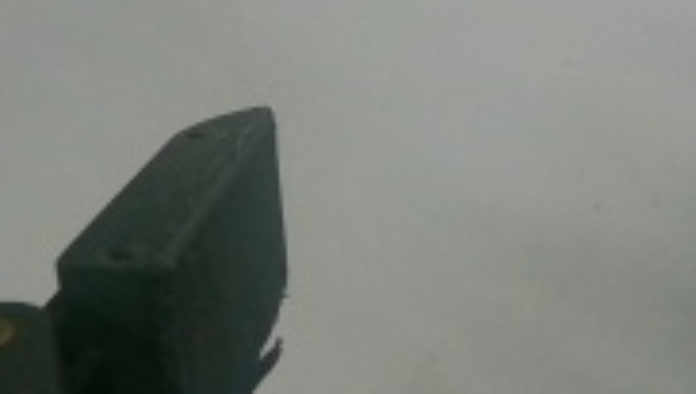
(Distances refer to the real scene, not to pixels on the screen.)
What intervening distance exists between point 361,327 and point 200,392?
104 mm

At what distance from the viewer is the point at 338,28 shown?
23.5cm

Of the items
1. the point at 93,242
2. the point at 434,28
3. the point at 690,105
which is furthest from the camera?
the point at 434,28

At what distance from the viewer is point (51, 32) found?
0.249 meters

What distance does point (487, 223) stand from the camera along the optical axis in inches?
7.50

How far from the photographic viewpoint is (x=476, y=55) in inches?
8.72

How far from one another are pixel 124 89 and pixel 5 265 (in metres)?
0.056

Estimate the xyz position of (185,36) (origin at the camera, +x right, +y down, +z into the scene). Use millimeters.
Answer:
(-44, -45, 241)

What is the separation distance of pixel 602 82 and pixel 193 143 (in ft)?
0.473

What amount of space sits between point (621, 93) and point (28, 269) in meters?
0.148

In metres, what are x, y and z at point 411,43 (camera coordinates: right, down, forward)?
(0.018, -0.042, 0.227)

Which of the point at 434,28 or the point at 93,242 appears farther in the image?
the point at 434,28

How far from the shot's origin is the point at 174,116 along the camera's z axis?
223 mm

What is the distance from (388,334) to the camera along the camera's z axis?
0.178 m

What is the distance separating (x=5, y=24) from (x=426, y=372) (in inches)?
6.45

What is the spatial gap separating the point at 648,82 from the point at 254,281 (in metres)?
0.149

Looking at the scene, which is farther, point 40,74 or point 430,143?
point 40,74

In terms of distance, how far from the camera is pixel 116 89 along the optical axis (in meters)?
0.233

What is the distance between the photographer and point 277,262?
0.336 feet

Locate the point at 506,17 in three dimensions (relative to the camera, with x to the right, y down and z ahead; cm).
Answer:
(4.5, -5.0, 22.8)

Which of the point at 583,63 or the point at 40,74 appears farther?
the point at 40,74

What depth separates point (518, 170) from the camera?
0.649 ft

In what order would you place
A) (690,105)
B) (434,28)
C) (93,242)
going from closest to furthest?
1. (93,242)
2. (690,105)
3. (434,28)
